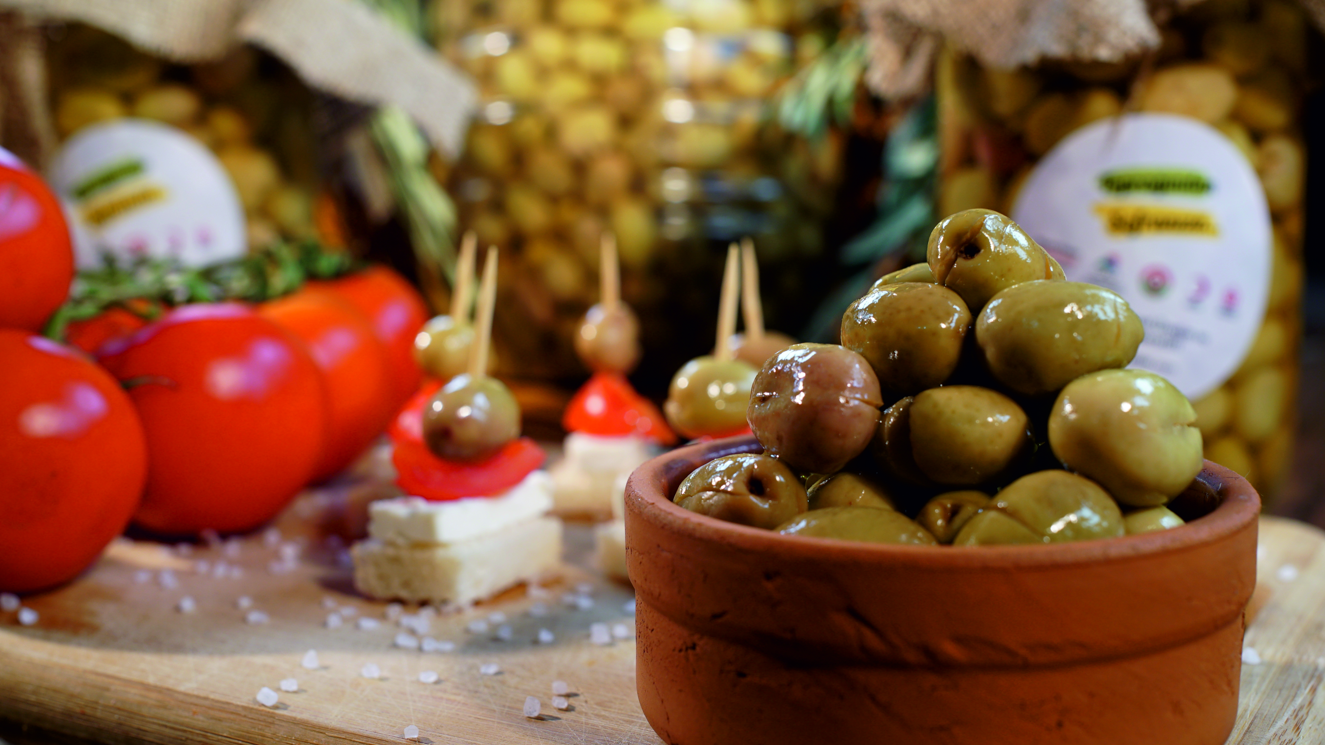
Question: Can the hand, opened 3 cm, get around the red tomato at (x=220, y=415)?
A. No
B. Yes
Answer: A

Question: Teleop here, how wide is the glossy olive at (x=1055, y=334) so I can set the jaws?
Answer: 1.5 cm

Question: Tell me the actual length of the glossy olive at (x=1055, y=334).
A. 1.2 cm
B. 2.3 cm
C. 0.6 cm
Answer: B

